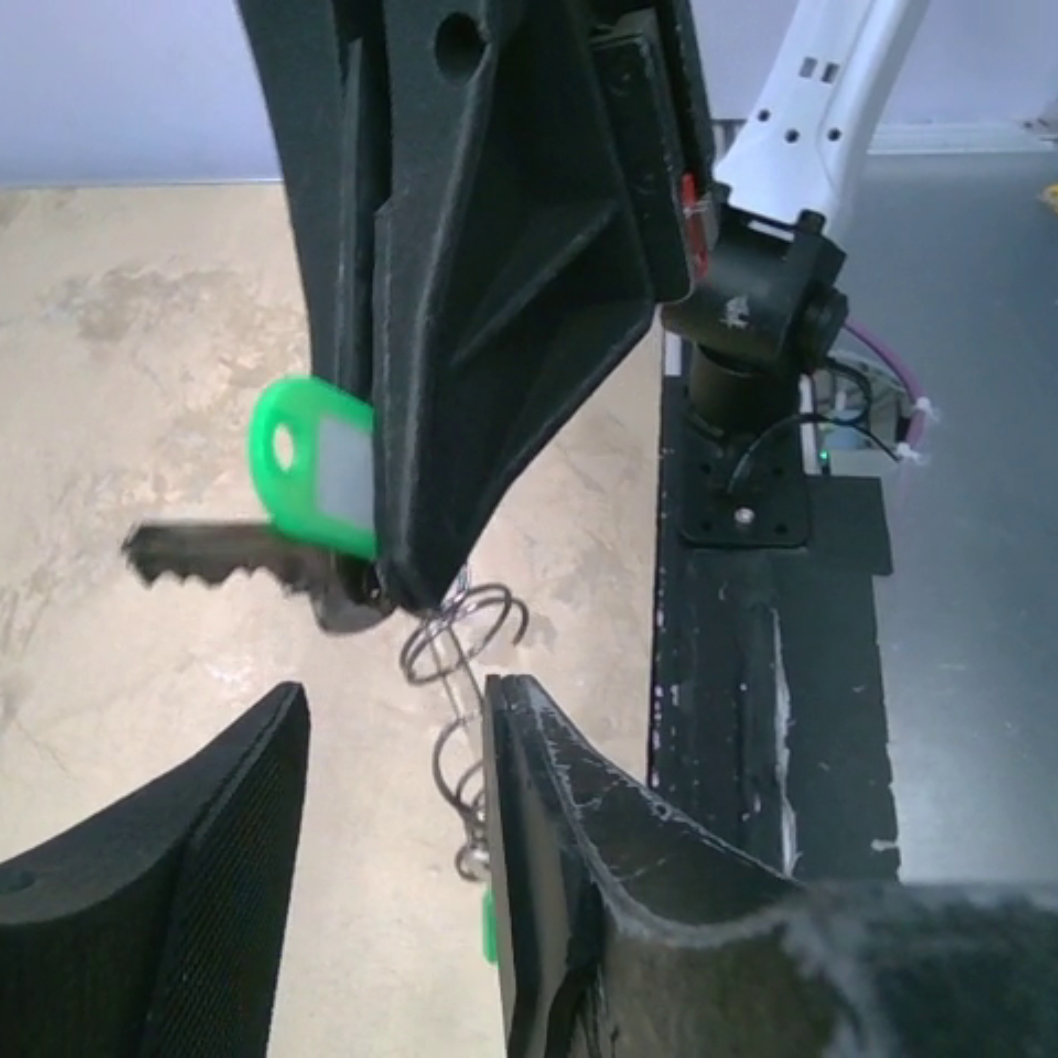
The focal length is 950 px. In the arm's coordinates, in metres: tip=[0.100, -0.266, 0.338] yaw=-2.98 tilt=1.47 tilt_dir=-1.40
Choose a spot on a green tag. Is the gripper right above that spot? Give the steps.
Green tag: pixel (314, 463)
Spot straight below the gripper: (541, 1031)
Error right in the picture ~ -0.007 m
Error up in the picture ~ 0.017 m
Picture right, in the arm's axes = (cos(yaw), sin(yaw)) = (cos(-2.98), sin(-2.98)) = (-0.987, -0.161)
Picture up, in the arm's axes = (-sin(yaw), cos(yaw)) = (0.161, -0.987)
Move = error right * picture right + error up * picture up = -0.007 * (-0.987, -0.161) + 0.017 * (0.161, -0.987) = (0.010, -0.016) m
New position = tip + move = (0.100, -0.266) + (0.010, -0.016) = (0.110, -0.282) m
Distance to move = sqrt(0.010**2 + (-0.016)**2) = 0.019 m
Lined up (within 0.02 m)? 0.019 < 0.02, so yes
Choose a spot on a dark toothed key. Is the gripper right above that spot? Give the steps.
Dark toothed key: pixel (217, 558)
Spot straight below the gripper: (541, 1031)
Error right in the picture ~ -0.017 m
Error up in the picture ~ 0.000 m
Picture right, in the arm's axes = (cos(yaw), sin(yaw)) = (cos(-2.98), sin(-2.98)) = (-0.987, -0.161)
Picture up, in the arm's axes = (-sin(yaw), cos(yaw)) = (0.161, -0.987)
Move = error right * picture right + error up * picture up = -0.017 * (-0.987, -0.161) + 0.000 * (0.161, -0.987) = (0.017, 0.003) m
New position = tip + move = (0.100, -0.266) + (0.017, 0.003) = (0.117, -0.263) m
Distance to move = sqrt(0.017**2 + 0.003**2) = 0.017 m
Lined up (within 0.02 m)? 0.017 < 0.02, so yes
